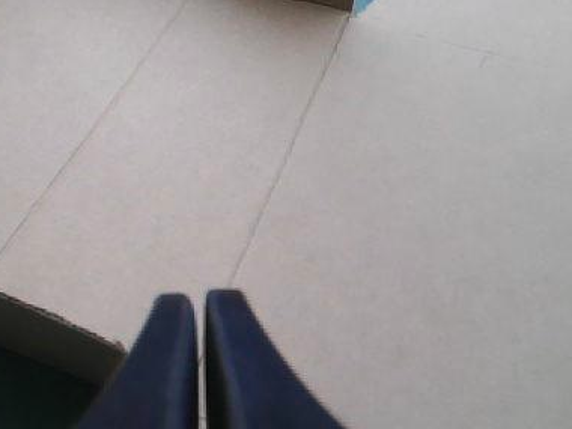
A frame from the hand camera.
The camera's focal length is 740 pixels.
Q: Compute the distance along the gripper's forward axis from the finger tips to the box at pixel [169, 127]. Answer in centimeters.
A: 26.6
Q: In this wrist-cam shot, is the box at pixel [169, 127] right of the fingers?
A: no
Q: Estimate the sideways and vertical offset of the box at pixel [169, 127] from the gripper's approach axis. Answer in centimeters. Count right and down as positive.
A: (-1.2, 5.4)
